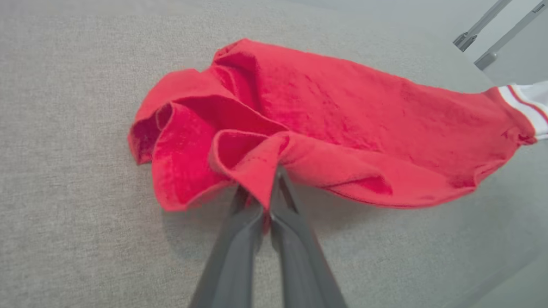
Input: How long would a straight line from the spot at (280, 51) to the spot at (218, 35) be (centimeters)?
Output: about 11.7 centimeters
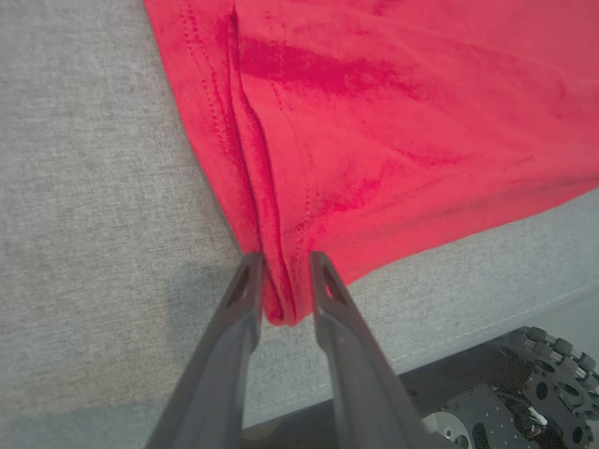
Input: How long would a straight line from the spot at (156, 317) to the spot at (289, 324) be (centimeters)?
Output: about 5.1 centimeters
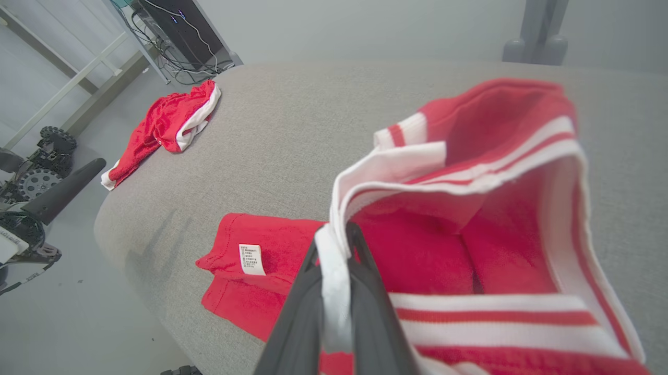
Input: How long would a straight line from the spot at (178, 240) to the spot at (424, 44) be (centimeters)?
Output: about 64.5 centimeters
